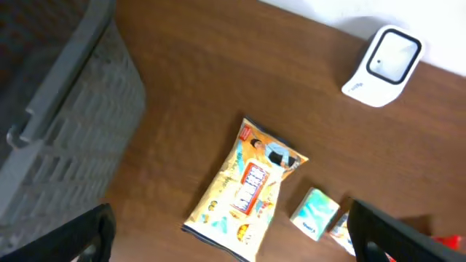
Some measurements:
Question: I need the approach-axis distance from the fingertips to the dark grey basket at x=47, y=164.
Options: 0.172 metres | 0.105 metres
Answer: 0.105 metres

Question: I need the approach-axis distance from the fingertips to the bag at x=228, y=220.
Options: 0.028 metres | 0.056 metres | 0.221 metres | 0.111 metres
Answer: 0.221 metres

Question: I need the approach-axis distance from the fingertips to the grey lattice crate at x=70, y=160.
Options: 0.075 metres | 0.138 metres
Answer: 0.138 metres

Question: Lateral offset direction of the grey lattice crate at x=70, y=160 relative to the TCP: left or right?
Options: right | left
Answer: left

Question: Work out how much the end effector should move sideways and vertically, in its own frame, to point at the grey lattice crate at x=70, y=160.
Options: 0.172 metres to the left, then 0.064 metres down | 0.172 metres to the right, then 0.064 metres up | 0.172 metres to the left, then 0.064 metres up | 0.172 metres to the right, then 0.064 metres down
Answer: 0.172 metres to the left, then 0.064 metres down

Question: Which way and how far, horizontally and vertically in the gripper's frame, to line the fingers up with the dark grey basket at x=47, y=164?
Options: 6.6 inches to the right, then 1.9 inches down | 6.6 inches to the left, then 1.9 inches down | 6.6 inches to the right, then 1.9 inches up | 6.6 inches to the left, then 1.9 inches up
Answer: 6.6 inches to the left, then 1.9 inches down

